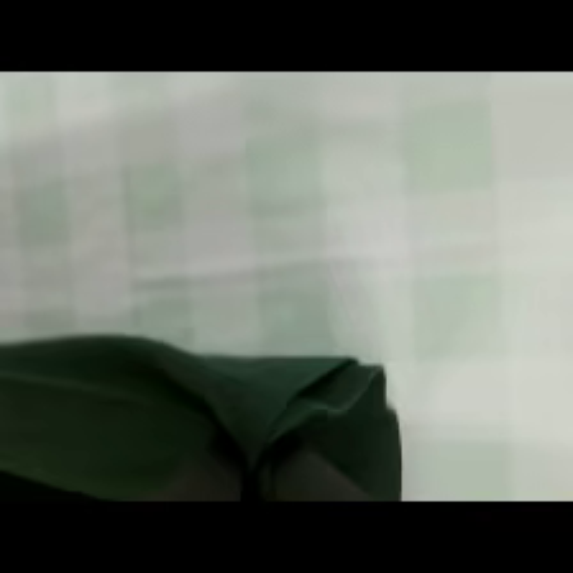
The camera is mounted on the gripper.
* **distance from camera to pixel (x=346, y=223):** 31 centimetres
* **distance from camera to pixel (x=420, y=195):** 29 centimetres
* **distance from camera to pixel (x=287, y=223):** 32 centimetres
* **distance from camera to pixel (x=413, y=479):** 30 centimetres
* **distance from camera to pixel (x=144, y=264):** 36 centimetres
